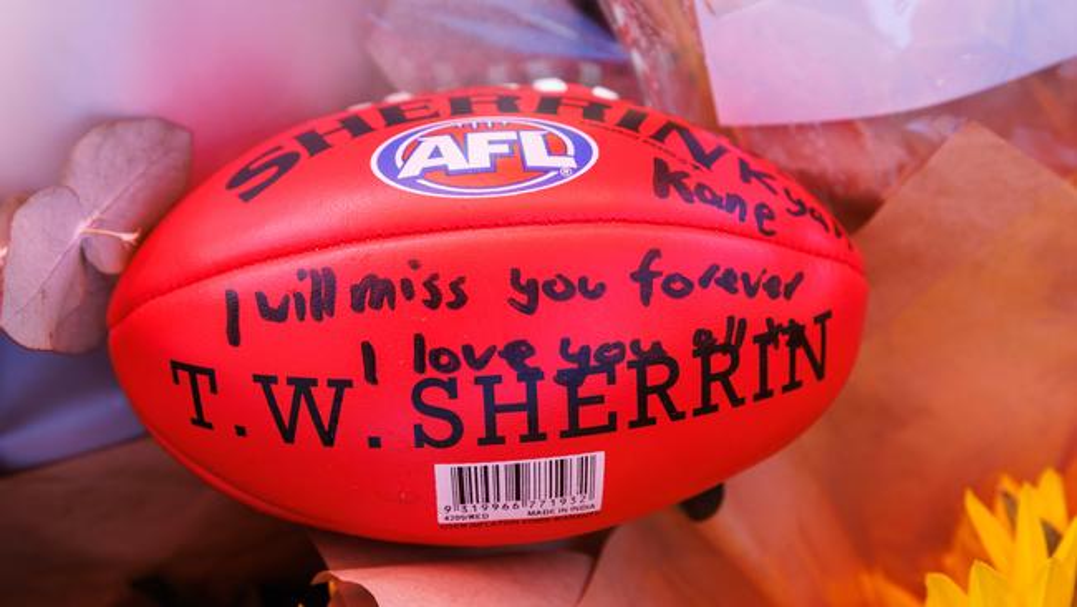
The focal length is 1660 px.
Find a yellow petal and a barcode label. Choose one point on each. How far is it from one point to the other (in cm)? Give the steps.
Yellow petal: pixel (1028, 541), depth ~ 58.7 cm
Barcode label: pixel (519, 488), depth ~ 56.5 cm
Gap in the image plane ~ 18.0 cm
Depth gap = 58.7 - 56.5 = 2.2 cm
Straight-line distance = sqrt(gap in the image plane**2 + depth gap**2) = sqrt(18.0**2 + 2.2**2) = 18.1 cm
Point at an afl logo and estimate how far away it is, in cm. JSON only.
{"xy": [484, 156], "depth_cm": 56.4}
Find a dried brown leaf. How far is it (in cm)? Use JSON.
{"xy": [126, 183], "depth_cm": 62.2}
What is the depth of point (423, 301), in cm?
54.3
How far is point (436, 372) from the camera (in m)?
0.544
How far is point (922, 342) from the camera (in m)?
0.669
